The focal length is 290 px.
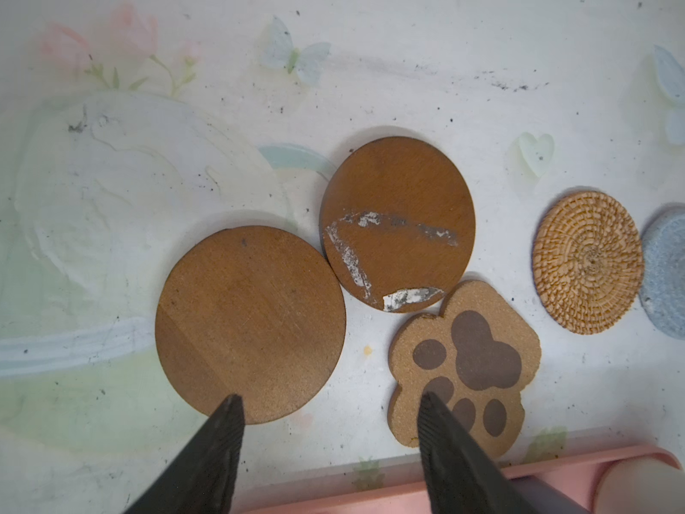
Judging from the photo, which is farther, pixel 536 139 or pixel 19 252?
pixel 536 139

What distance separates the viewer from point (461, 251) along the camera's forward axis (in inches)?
8.03

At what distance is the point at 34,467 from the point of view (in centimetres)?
15.4

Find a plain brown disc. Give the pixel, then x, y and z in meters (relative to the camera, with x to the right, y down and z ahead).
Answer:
[249,324], at (-0.055, 0.037, 0.170)

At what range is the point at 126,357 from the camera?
0.164 meters

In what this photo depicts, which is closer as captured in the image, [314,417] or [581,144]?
[314,417]

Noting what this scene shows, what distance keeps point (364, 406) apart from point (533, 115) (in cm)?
24.2

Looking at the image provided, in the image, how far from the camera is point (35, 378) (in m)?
0.153

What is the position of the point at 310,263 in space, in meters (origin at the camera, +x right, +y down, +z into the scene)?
(-0.021, 0.003, 0.177)

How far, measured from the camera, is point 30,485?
153 mm

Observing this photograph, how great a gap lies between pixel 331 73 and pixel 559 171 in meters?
0.194

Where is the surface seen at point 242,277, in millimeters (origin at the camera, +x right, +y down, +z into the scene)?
(-59, 11, 168)

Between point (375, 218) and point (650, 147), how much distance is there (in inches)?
10.50

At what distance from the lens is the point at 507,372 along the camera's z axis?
220 mm

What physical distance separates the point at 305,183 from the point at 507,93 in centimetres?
17.2

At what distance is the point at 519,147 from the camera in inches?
8.93

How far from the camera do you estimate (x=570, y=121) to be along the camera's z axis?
0.239 m

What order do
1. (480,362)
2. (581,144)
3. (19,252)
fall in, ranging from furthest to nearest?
(581,144) → (480,362) → (19,252)
